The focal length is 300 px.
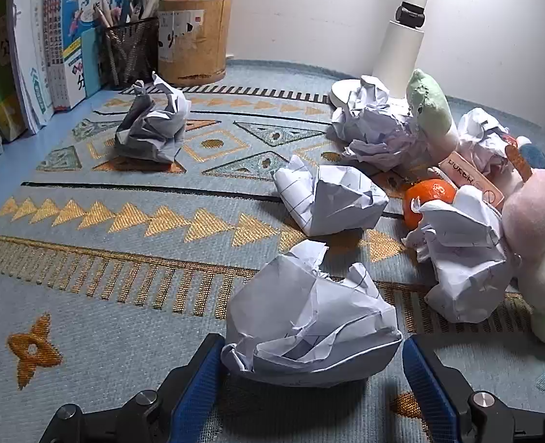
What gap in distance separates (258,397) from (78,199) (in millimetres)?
183

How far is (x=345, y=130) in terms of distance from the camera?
0.249 metres

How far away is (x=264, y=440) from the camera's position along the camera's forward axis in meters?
0.093

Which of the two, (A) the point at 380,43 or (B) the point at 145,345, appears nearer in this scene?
(B) the point at 145,345

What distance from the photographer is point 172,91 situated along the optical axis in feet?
0.654

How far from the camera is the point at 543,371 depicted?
0.107 metres

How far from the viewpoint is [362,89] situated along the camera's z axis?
0.752 ft

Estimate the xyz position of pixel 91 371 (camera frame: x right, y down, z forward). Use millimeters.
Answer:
(-86, 63, 106)

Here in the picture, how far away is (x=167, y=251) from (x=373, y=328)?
0.117 meters

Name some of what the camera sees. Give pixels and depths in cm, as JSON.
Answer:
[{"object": "crumpled paper ball", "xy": [310, 324], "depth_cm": 8.9}, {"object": "patterned mat", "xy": [97, 324], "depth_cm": 12.3}]

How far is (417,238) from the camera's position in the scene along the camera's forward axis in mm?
158

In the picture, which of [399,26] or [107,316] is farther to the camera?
[399,26]

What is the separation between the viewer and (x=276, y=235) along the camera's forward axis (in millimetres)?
172

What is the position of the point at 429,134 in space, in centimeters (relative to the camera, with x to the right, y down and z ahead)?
(11.2, -6.7, 19.1)

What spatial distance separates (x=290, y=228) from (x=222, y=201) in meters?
0.048

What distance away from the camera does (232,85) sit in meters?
0.353

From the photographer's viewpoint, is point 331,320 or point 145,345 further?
point 145,345

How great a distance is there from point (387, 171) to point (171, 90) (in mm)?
182
